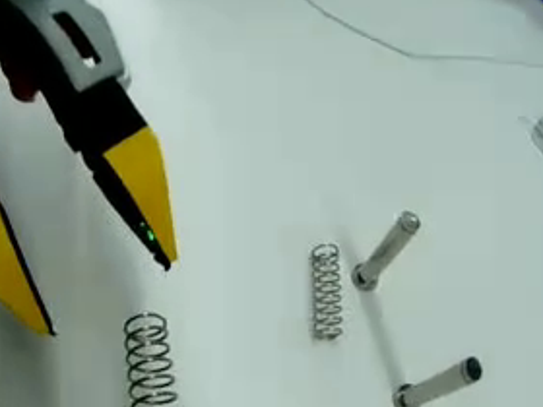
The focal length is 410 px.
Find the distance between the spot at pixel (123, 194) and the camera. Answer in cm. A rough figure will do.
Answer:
approximately 13 centimetres
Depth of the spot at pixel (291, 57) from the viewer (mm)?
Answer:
approximately 371 millimetres
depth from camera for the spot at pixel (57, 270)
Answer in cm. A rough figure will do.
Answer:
approximately 19 centimetres
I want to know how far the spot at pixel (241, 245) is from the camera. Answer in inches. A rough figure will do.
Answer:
approximately 9 inches
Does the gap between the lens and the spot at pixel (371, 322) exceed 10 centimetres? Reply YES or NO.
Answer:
YES
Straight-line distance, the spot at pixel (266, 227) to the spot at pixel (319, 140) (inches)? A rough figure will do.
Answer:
approximately 4 inches
